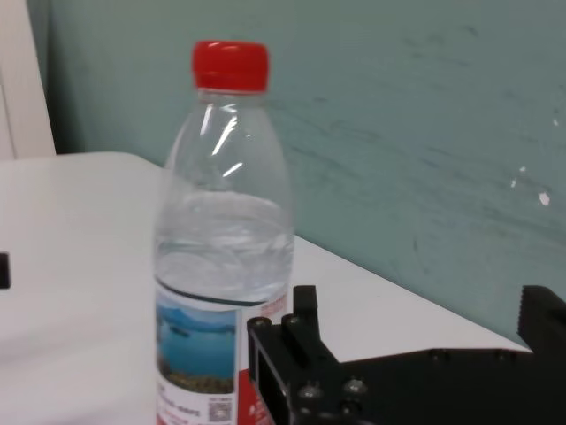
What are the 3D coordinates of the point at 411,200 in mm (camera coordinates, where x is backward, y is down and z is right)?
(-506, -19, 114)

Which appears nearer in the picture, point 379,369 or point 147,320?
point 379,369

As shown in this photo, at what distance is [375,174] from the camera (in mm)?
534

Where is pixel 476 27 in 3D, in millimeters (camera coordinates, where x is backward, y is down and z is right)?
(-425, -152, 146)

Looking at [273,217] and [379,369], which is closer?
[379,369]

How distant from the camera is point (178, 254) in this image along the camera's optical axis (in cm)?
22.0

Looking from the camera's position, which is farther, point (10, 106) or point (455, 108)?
point (10, 106)

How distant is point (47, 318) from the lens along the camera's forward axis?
0.439 m

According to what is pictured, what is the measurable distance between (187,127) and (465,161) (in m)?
0.299

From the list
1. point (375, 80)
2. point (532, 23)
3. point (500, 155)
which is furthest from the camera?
point (375, 80)

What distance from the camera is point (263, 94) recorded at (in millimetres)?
224

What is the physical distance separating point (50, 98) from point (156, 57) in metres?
0.571

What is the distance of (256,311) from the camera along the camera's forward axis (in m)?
0.229

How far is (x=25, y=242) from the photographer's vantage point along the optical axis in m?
0.574

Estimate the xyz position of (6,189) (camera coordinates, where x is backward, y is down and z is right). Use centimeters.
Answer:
(-73.0, -4.2, -38.4)

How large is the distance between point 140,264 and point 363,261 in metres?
0.231

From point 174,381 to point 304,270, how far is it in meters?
0.310

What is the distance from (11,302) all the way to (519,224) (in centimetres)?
42.5

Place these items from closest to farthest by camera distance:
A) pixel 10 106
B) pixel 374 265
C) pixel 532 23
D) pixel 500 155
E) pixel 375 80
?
1. pixel 532 23
2. pixel 500 155
3. pixel 375 80
4. pixel 374 265
5. pixel 10 106

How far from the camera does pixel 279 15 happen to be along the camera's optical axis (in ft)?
1.977

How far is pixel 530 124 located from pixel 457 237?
11.6 centimetres

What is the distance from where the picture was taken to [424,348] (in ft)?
1.363

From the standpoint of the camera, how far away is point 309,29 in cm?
56.8
